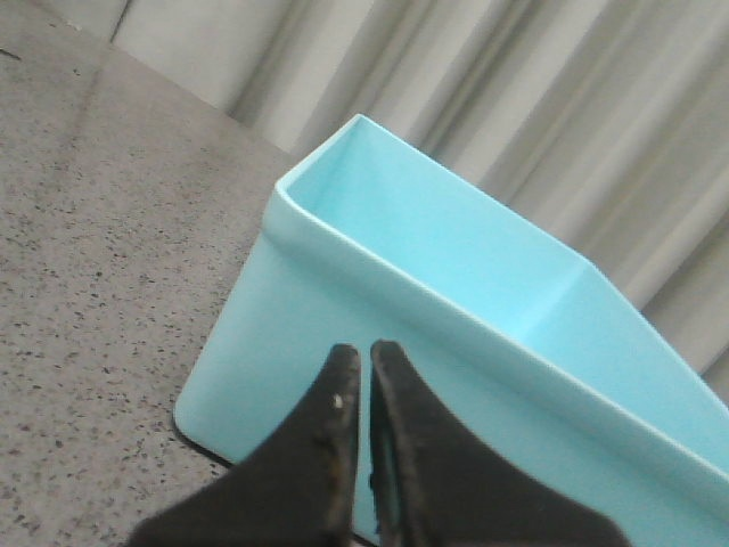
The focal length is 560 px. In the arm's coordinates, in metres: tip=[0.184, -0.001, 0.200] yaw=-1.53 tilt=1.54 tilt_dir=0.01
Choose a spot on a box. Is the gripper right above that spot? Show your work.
Box: pixel (455, 286)
Going straight down, the gripper lands: below the image
Gap right in the image: about 0.149 m
Gap up in the image: about 0.337 m
Image right, in the arm's axes = (cos(yaw), sin(yaw)) = (cos(-1.53), sin(-1.53)) = (0.041, -0.999)
Image up, in the arm's axes = (-sin(yaw), cos(yaw)) = (0.999, 0.041)
Move = gap right * image right + gap up * image up = 0.149 * (0.041, -0.999) + 0.337 * (0.999, 0.041) = (0.343, -0.135) m
Goal = tip + move = (0.184, -0.001) + (0.343, -0.135) = (0.527, -0.136) m
Distance to move = sqrt(0.343^2 + (-0.135)^2) = 0.369 m
Lined up (within 0.02 m)? 0.369 >= 0.02, so no
